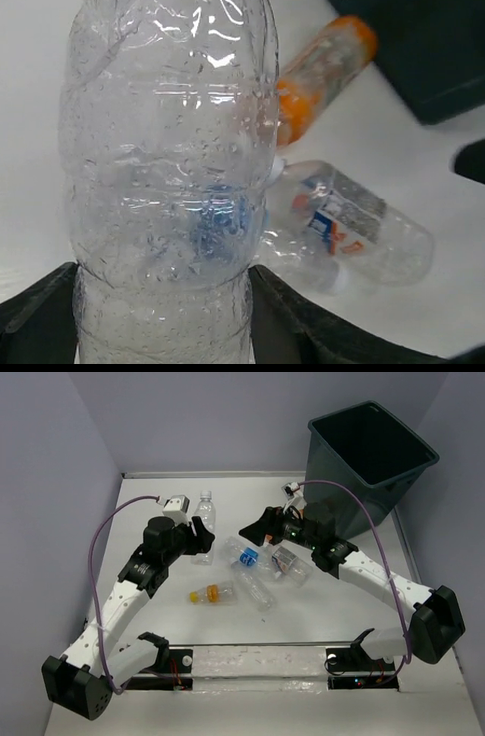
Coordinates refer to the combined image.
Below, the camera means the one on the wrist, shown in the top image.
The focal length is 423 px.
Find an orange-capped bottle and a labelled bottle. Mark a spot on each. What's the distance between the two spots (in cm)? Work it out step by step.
Orange-capped bottle: at (322, 71), depth ≈ 40.8 cm
Labelled bottle: at (347, 222), depth ≈ 37.7 cm
Offset across the image ≈ 14.7 cm
Depth offset = 40.8 - 37.7 = 3.1 cm
Distance = √(offset across the image² + depth offset²) = √(14.7² + 3.1²) = 15.0 cm
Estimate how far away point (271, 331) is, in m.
0.10
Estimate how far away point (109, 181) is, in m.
0.14
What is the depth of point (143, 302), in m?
0.14
